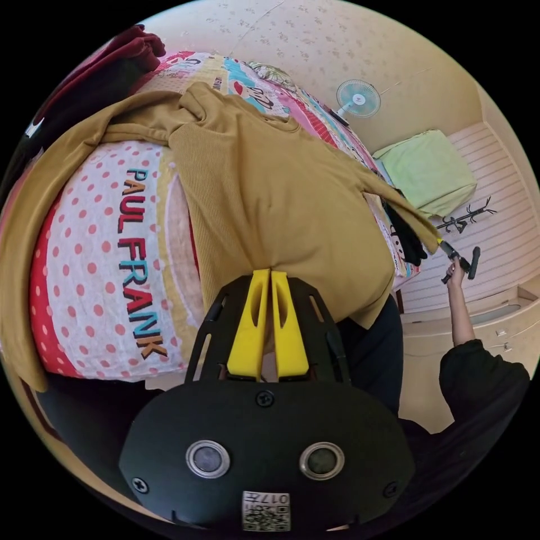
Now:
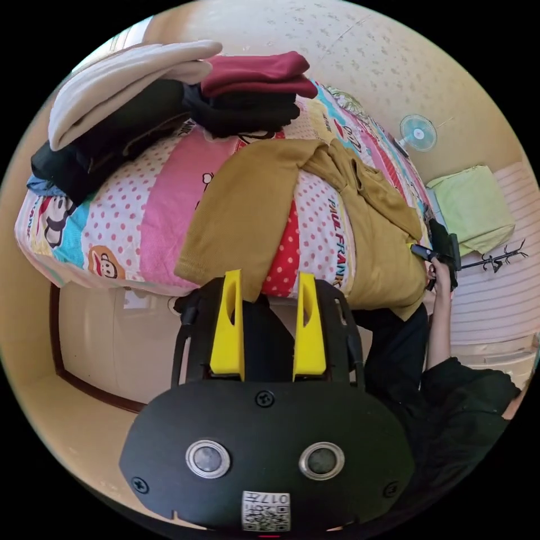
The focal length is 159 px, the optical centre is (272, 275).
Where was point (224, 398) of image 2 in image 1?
on the gripper
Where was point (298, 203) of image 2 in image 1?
[60, 211]
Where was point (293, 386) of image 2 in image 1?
on the gripper
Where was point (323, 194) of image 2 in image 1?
[121, 167]
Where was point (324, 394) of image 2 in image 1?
on the gripper
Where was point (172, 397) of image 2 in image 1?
on the gripper
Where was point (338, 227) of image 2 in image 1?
[136, 221]
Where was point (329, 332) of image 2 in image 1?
on the gripper
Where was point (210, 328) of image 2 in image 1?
on the gripper
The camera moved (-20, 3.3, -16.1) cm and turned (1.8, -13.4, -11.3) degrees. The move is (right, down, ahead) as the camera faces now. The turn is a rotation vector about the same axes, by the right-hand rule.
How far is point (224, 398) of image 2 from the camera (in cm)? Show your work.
Match in image 1: it moves with the camera, so can't triangulate
Depth by eye ~ 4.5 cm
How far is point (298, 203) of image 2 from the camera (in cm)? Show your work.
Match in image 1: (60, 211)
Lens distortion: too large to triangulate
Depth by eye ~ 25.0 cm
